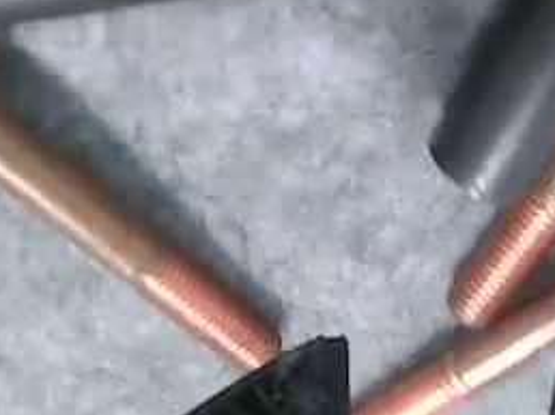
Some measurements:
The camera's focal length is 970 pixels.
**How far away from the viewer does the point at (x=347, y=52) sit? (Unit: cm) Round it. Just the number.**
14

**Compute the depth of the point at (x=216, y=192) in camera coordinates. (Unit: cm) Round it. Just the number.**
16

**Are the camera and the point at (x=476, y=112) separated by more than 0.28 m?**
No.

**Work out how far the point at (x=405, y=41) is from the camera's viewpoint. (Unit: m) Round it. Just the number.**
0.14

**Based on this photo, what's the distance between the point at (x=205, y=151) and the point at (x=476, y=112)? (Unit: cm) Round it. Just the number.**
4

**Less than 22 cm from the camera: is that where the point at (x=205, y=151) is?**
Yes.

